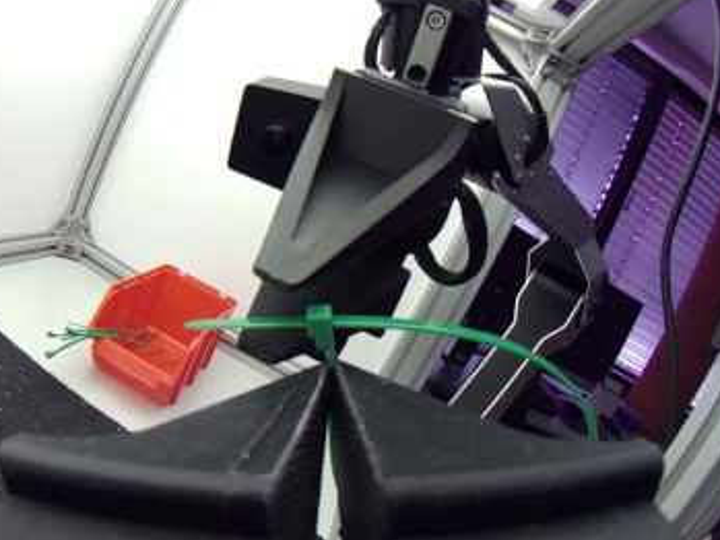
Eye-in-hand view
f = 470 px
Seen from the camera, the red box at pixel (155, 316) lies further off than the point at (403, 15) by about 55 cm.
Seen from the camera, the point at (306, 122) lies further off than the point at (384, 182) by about 5 cm.
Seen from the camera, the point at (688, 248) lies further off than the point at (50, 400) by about 193 cm.
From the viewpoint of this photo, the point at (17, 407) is 40 cm away.
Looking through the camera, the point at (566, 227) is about 38 cm away.
